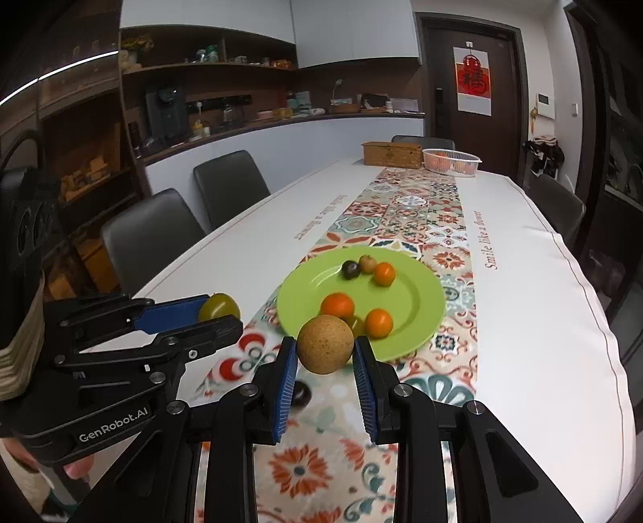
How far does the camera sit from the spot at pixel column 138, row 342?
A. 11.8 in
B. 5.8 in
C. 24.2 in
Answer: A
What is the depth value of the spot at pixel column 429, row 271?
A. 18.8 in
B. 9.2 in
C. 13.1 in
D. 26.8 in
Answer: C
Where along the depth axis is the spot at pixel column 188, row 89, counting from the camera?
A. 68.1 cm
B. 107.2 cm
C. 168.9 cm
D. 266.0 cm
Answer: B
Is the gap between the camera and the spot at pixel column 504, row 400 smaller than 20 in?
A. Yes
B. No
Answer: A
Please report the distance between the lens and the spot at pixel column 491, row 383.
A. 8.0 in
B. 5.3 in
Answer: A
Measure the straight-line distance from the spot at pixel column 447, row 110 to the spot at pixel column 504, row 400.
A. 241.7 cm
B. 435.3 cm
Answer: A
